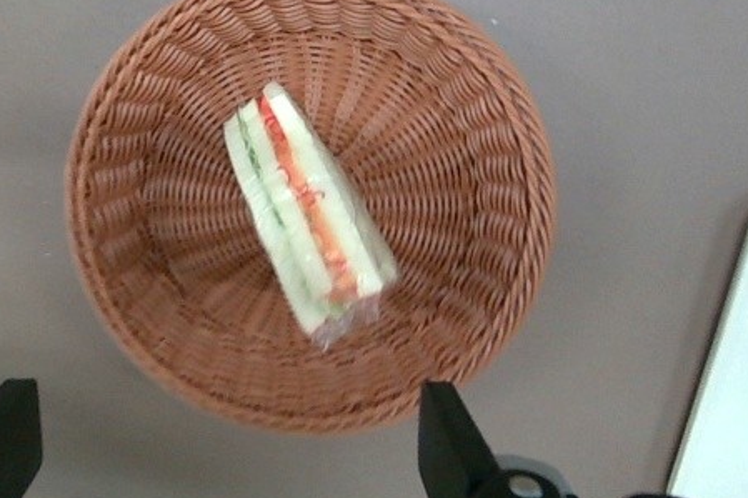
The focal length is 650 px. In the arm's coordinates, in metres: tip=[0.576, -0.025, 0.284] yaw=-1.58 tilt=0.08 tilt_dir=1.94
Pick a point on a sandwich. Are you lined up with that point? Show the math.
Sandwich: pixel (329, 250)
Where the gripper would land: (284, 211)
Gap right in the picture ≈ 0.024 m
Gap up in the picture ≈ -0.016 m
Picture right, in the arm's axes = (cos(yaw), sin(yaw)) = (cos(-1.58), sin(-1.58)) = (-0.009, -1.000)
Picture up, in the arm's axes = (-sin(yaw), cos(yaw)) = (1.000, -0.009)
Move = gap right · picture right + gap up · picture up = 0.024 · (-0.009, -1.000) + (-0.016) · (1.000, -0.009) = (-0.016, -0.024) m
Goal = tip + move = (0.576, -0.025) + (-0.016, -0.024) = (0.560, -0.049) m
Length of the move = √((-0.016)² + (-0.024)²) = 0.029 m
Lined up (within 0.02 m)? 0.029 ≥ 0.02, so no
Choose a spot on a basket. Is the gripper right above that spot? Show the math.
Basket: pixel (423, 112)
Where the gripper would land: (284, 211)
Gap right in the picture ≈ 0.084 m
Gap up in the picture ≈ 0.047 m
Picture right, in the arm's axes = (cos(yaw), sin(yaw)) = (cos(-1.58), sin(-1.58)) = (-0.009, -1.000)
Picture up, in the arm's axes = (-sin(yaw), cos(yaw)) = (1.000, -0.009)
Move = gap right · picture right + gap up · picture up = 0.084 · (-0.009, -1.000) + 0.047 · (1.000, -0.009) = (0.046, -0.084) m
Goal = tip + move = (0.576, -0.025) + (0.046, -0.084) = (0.622, -0.109) m
Length of the move = √(0.046² + (-0.084)²) = 0.096 m
Lined up (within 0.02 m)? 0.096 ≥ 0.02, so no
